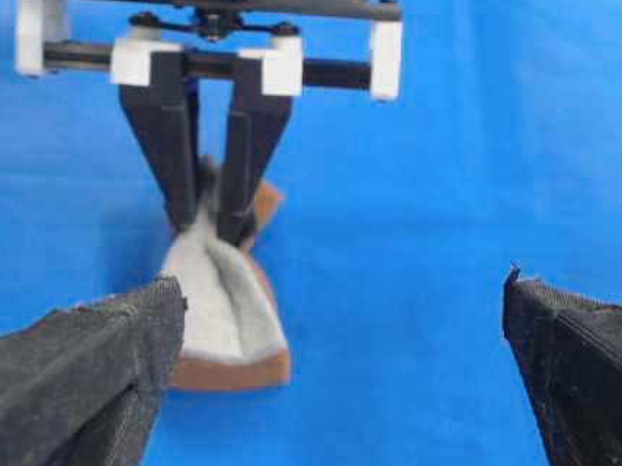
Input: I'd like the distance from the camera to the point at (116, 362). Answer in cm. A rough figure will do. Reply in plain English.
Output: The depth is 13 cm.
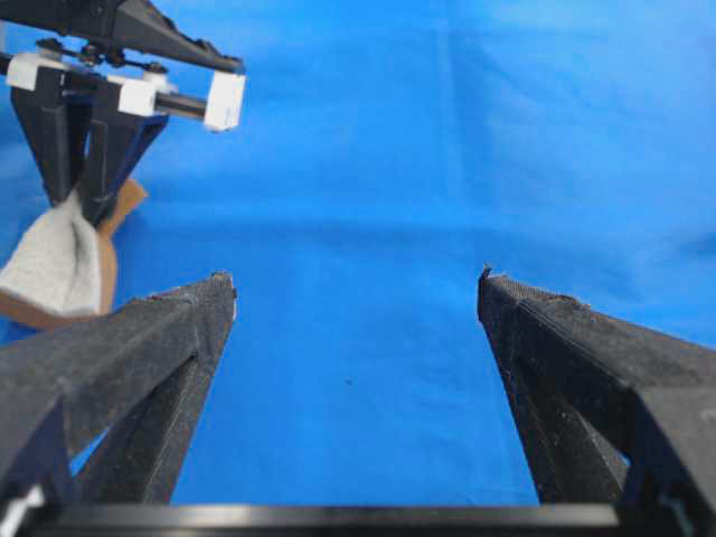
Input: I'd like the distance from the camera to the point at (385, 96). Answer in cm. A rough figure will do. Reply in plain English.
Output: The depth is 49 cm.
